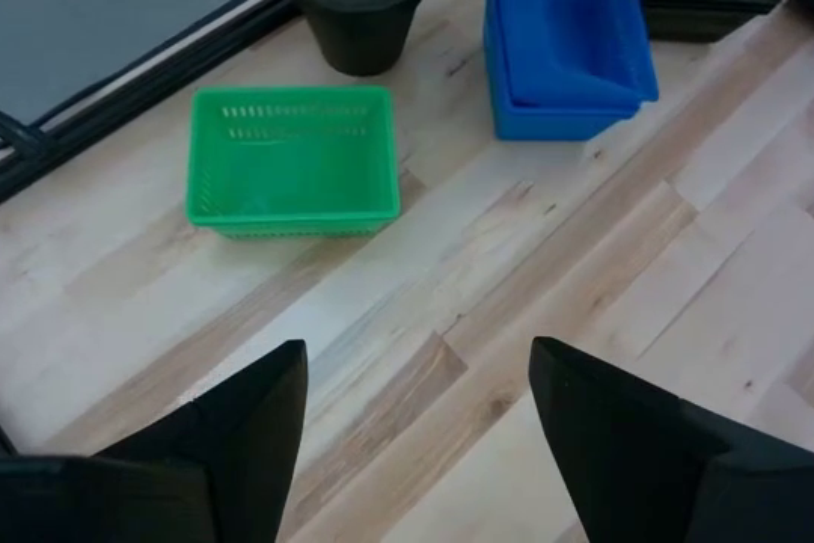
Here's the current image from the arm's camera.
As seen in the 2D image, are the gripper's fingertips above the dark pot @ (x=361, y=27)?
No.
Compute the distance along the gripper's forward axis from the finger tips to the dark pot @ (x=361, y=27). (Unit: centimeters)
34.8 cm.
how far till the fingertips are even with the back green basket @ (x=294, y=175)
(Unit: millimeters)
Still 333 mm.
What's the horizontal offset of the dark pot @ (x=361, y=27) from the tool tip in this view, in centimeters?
2.2 cm to the left, roughly.
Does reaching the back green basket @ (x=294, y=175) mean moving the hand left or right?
I'm going with left.
